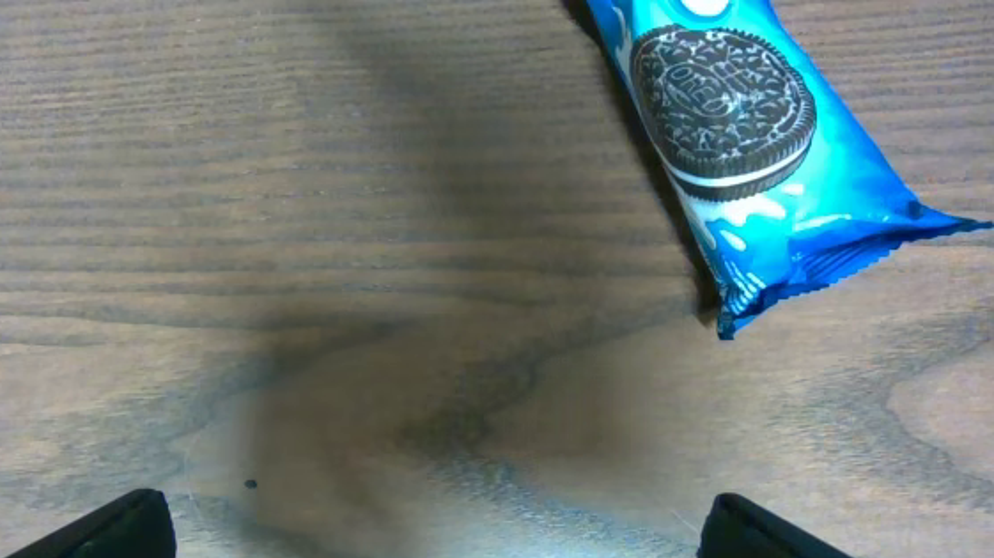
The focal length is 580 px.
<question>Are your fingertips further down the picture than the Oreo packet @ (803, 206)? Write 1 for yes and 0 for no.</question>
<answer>1</answer>
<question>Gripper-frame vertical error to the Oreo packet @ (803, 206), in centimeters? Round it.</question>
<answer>up by 4 centimeters</answer>
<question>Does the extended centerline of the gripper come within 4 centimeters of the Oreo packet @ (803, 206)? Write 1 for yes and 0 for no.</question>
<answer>0</answer>
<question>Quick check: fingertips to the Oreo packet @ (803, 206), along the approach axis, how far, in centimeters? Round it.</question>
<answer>6 centimeters</answer>
